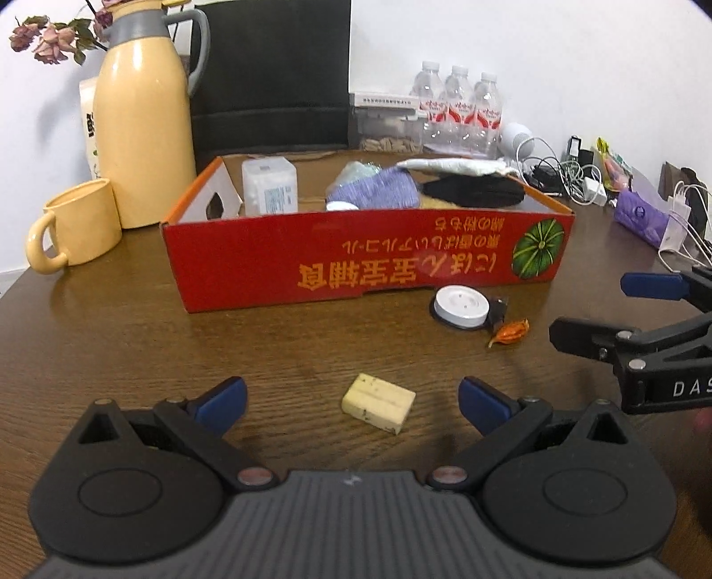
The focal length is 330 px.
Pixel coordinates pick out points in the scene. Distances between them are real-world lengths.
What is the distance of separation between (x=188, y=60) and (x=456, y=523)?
1.990 feet

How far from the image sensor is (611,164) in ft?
2.01

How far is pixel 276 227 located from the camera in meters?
0.20

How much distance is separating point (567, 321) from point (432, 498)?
0.14 m

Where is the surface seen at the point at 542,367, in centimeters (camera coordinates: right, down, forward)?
(12.6, 4.7, 19.2)

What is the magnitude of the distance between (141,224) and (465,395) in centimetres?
41.6

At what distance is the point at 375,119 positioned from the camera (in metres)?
0.46

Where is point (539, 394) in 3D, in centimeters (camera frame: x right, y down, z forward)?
(11.3, 5.9, 17.4)

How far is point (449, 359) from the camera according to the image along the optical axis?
0.20 metres

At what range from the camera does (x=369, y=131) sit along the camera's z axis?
0.48 metres

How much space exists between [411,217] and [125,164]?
35.1 cm

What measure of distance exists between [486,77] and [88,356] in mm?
745

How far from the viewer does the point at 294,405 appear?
0.552 feet

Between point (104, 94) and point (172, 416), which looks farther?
point (104, 94)

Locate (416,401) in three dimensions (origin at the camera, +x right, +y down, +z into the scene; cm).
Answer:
(3.4, 5.6, 17.2)

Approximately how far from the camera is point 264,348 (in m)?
0.20

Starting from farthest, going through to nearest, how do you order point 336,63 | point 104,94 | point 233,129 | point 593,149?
point 593,149 → point 233,129 → point 336,63 → point 104,94

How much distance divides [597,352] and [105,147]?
50.8 cm

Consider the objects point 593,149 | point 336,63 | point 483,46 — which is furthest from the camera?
point 593,149

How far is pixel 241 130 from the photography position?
0.46 meters

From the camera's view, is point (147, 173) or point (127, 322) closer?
point (127, 322)

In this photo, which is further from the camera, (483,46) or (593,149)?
(593,149)

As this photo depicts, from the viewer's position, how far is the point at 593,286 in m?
0.28
